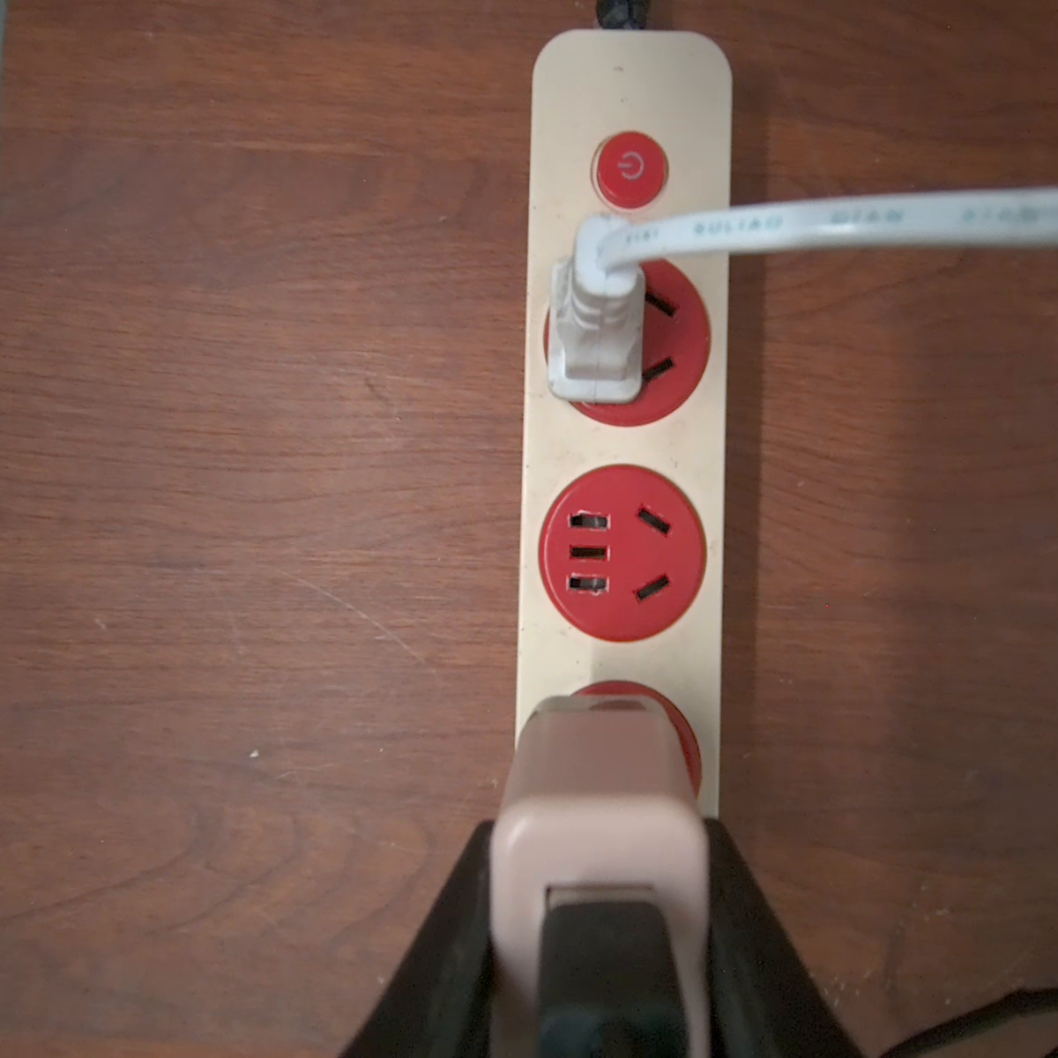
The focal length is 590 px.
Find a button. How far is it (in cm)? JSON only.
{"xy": [629, 160], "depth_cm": 14.0}
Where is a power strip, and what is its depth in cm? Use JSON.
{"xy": [629, 93], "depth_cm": 14.0}
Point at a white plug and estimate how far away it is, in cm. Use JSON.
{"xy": [593, 295], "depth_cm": 9.5}
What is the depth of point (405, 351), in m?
0.160
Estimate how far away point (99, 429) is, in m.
0.161
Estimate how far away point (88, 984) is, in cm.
16.3
